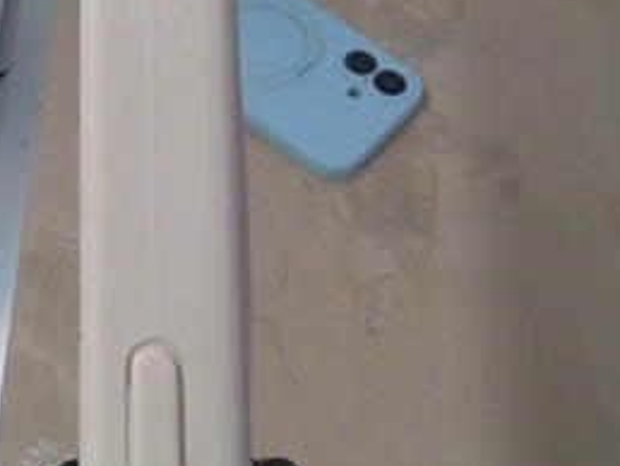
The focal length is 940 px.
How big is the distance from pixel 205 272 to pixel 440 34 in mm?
443

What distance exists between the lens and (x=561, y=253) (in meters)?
0.436

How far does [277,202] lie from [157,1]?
360 mm

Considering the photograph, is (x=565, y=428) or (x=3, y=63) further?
(x=3, y=63)

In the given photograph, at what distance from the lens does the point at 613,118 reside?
478mm

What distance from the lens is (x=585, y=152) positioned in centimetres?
46.5

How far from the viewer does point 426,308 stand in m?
0.412

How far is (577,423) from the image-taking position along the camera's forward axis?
0.397 meters

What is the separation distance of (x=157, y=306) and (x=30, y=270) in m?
0.347

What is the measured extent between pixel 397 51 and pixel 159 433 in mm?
433

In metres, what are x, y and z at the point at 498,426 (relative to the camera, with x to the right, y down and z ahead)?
(0.073, 0.076, 0.391)

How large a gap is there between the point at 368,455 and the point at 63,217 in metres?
0.164

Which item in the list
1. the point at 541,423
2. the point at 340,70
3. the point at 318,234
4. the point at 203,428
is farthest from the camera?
the point at 340,70

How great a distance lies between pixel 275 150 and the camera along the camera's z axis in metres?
0.441

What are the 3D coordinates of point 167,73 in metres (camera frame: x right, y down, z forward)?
(-0.010, -0.011, 0.066)

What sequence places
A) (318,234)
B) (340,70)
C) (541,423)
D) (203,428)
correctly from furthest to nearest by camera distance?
(340,70), (318,234), (541,423), (203,428)

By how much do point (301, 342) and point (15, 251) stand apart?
5.09 inches

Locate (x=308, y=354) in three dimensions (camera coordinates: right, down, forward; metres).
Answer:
(-0.001, 0.049, 0.393)

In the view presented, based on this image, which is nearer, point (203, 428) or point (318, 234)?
point (203, 428)

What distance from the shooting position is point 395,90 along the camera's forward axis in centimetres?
45.3

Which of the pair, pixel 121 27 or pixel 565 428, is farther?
pixel 565 428

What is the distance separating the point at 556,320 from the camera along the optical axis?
1.371 ft

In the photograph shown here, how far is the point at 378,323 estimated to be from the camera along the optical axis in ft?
1.330
